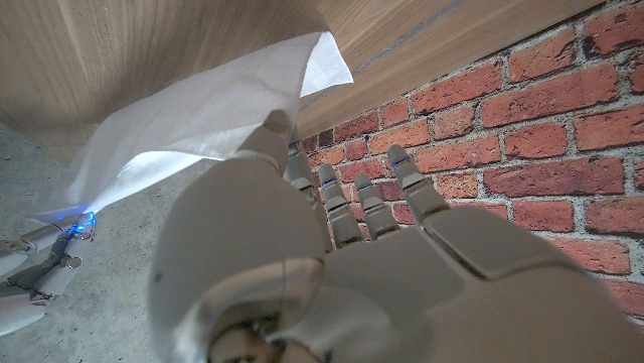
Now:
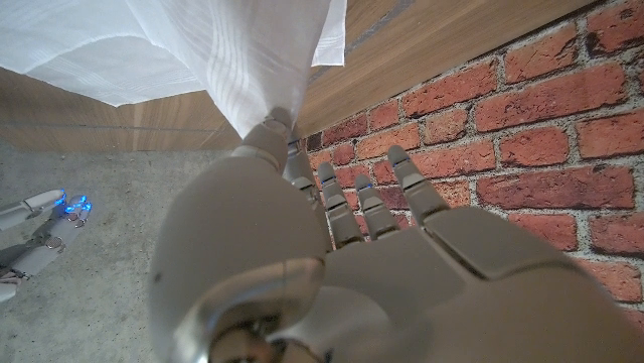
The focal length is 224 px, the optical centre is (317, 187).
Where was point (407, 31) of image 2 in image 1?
[420, 46]
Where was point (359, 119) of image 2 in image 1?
[370, 116]
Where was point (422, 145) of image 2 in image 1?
[432, 140]
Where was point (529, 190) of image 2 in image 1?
[532, 179]
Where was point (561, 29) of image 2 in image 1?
[561, 32]
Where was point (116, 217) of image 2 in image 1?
[149, 220]
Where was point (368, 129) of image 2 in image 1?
[380, 126]
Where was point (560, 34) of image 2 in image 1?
[560, 37]
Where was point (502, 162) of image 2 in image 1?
[507, 155]
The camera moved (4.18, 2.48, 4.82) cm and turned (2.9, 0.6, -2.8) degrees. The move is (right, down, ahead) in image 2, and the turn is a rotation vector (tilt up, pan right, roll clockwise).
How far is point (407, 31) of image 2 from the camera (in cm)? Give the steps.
Match in image 1: (420, 46)
Lens distortion: small, but non-square pixels can throw off triangulation
Depth by eye ~ 32.5 cm
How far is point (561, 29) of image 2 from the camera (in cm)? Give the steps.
Match in image 1: (561, 32)
Lens distortion: small, but non-square pixels can throw off triangulation
Depth by eye ~ 35.4 cm
